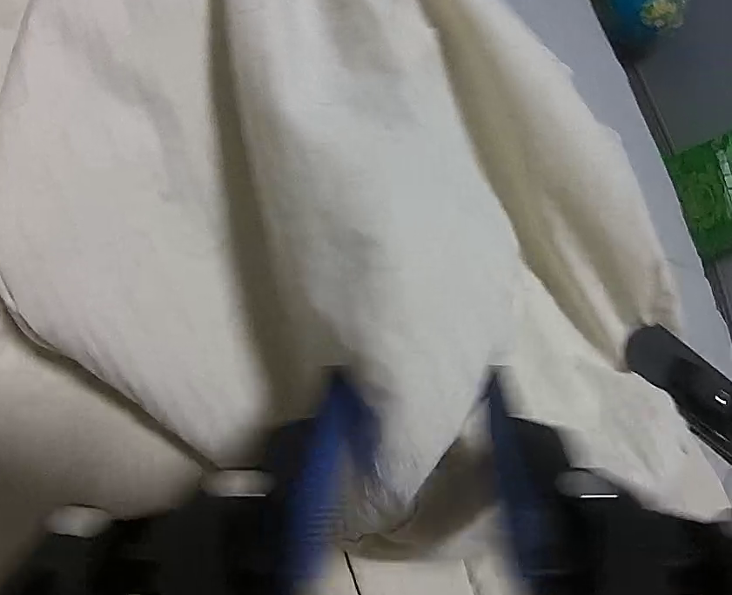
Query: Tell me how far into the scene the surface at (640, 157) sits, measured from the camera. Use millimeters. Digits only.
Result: 525
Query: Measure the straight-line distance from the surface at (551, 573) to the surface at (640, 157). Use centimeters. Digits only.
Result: 56.9
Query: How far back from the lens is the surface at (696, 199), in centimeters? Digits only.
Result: 116.4
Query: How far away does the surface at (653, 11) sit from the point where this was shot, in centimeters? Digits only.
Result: 110.7
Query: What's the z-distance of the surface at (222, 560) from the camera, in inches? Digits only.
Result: 2.6
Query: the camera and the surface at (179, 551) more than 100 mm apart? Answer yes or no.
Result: No
